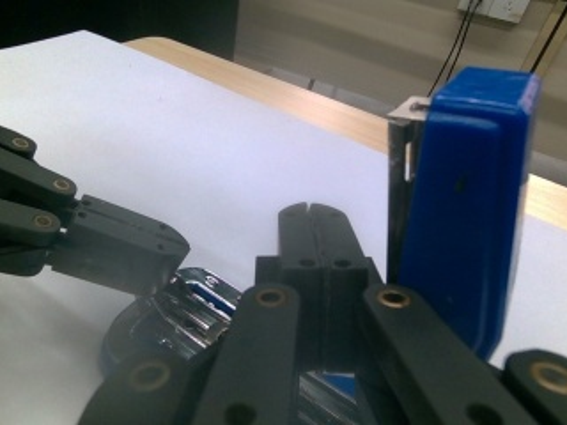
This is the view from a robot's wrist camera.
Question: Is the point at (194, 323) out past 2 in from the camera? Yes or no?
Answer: yes

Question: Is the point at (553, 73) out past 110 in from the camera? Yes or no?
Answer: no

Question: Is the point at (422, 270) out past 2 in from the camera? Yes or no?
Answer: yes

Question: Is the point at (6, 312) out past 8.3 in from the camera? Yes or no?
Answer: no

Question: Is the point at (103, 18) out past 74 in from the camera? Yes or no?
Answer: no

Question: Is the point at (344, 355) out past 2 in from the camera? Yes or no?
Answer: yes

